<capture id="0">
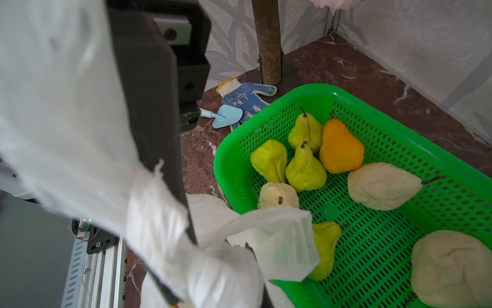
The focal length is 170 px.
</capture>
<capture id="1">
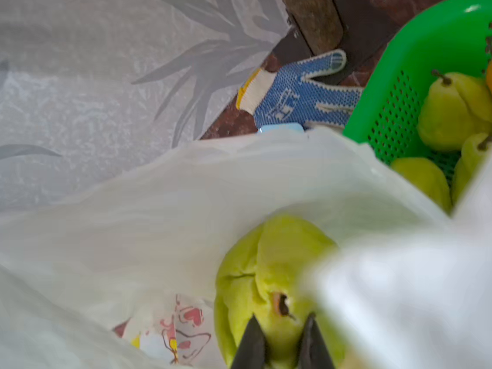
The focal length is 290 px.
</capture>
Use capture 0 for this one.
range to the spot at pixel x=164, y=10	73 millimeters.
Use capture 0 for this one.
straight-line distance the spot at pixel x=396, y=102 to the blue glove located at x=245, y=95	352 millimeters.
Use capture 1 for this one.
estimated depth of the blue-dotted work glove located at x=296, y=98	410 millimeters.
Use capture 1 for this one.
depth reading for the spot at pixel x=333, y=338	101 millimeters.
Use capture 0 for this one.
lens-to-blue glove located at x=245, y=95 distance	495 millimeters.
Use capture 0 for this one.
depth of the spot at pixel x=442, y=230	228 millimeters.
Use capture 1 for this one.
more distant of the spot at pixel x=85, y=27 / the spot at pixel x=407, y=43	The spot at pixel x=85, y=27.
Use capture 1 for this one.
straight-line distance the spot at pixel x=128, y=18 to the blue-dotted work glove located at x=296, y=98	263 millimeters.
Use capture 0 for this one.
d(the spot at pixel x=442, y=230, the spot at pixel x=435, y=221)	23 millimeters.
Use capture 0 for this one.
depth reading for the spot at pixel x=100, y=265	366 millimeters.
